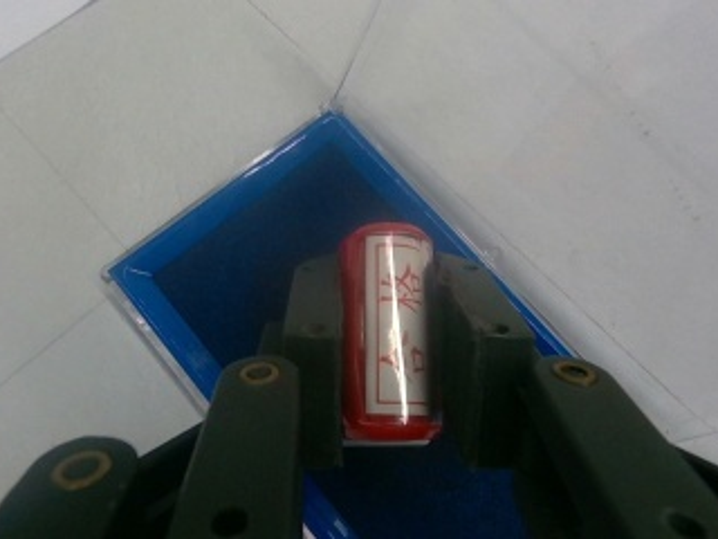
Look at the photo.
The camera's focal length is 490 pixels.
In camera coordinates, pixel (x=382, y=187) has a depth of 14.7 centimeters.
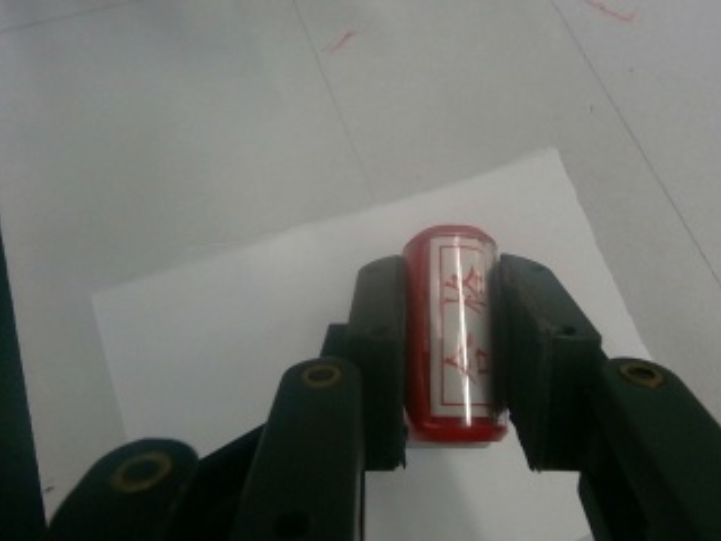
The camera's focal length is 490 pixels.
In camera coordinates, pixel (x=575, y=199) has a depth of 15.2 centimeters.
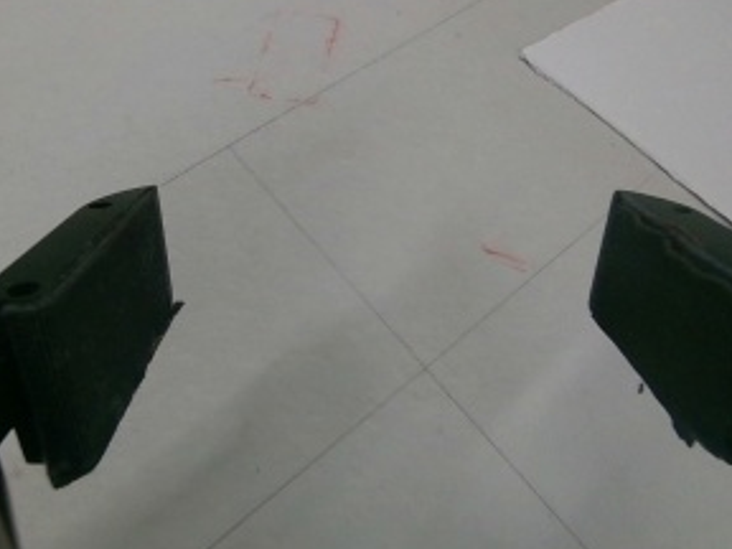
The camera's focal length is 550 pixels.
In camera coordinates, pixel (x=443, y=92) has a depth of 18.8 centimeters.
